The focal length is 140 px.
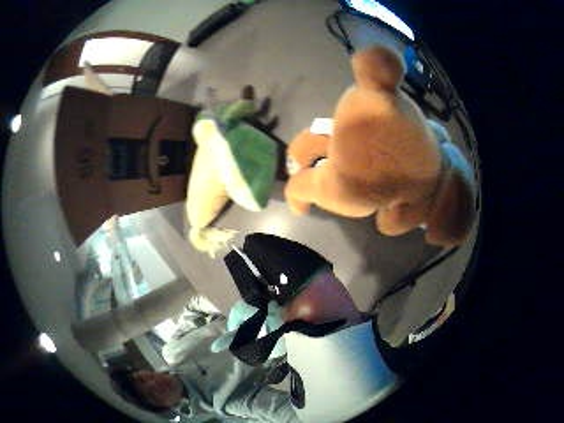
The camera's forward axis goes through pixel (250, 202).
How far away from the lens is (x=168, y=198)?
0.268m

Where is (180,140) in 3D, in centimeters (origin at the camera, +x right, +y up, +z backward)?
(-14.4, 13.0, -24.9)

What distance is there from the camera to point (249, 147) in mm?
135

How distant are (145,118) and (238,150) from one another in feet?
0.692

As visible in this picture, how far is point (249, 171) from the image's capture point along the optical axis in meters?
0.136

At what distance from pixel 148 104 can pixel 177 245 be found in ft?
1.318

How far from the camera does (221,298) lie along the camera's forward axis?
1.019ft

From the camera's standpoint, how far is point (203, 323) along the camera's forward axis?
1.769 feet

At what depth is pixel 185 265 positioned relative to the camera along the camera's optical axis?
40.2cm

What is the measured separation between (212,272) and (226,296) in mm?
73

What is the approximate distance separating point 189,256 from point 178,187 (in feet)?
0.684

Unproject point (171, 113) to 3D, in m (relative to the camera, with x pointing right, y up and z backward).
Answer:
(-0.157, 0.179, -0.219)

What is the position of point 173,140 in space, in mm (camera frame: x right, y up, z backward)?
(-153, 126, -237)

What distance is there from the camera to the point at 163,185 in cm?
25.2

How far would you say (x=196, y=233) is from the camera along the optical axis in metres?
0.236

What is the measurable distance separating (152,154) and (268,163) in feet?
0.729

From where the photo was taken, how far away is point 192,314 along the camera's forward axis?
54.0 cm

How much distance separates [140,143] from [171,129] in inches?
2.73
